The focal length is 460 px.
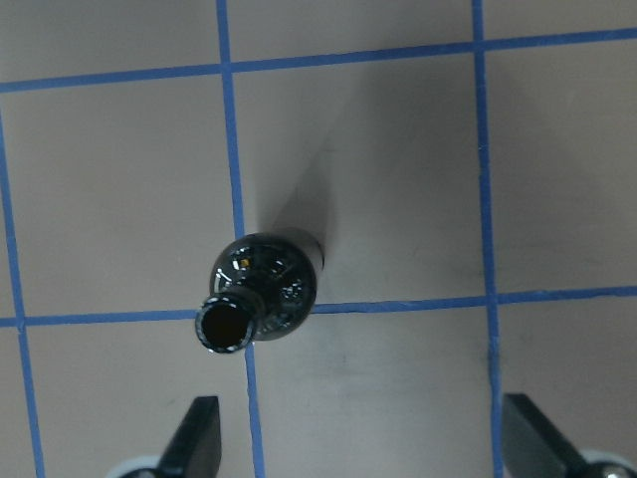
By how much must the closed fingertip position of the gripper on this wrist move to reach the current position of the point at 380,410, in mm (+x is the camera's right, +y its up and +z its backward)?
(46, -115, -301)

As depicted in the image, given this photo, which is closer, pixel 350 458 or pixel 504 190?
pixel 504 190

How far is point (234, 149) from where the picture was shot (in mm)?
449

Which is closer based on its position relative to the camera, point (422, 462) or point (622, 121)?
point (622, 121)

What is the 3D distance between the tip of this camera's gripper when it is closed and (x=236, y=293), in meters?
0.087

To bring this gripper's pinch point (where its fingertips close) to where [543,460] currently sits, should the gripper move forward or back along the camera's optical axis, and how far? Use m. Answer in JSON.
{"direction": "back", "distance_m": 0.043}

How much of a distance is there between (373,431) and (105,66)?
45.0 centimetres

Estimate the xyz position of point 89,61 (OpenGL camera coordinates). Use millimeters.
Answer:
(-229, 174, -450)

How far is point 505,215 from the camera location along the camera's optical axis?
17.29 inches

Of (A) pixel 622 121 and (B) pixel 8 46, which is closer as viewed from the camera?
(A) pixel 622 121

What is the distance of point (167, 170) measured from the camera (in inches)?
17.91

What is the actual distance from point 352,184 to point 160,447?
0.336m

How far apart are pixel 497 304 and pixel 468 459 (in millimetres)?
160

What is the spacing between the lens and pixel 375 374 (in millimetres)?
459

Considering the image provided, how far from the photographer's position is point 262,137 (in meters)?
0.447

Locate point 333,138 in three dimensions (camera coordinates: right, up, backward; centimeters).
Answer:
(1.1, 9.5, -44.3)

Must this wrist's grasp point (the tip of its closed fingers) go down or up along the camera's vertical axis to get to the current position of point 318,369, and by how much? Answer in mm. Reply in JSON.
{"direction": "down", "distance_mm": 74}

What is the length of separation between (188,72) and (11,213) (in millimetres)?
233

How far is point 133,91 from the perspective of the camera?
45.0cm

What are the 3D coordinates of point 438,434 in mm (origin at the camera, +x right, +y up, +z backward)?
(116, -197, -460)

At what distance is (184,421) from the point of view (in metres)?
0.129

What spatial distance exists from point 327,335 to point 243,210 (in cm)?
14.9

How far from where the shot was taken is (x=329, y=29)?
435mm

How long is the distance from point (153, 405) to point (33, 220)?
226 mm

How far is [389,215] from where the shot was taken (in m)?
0.445
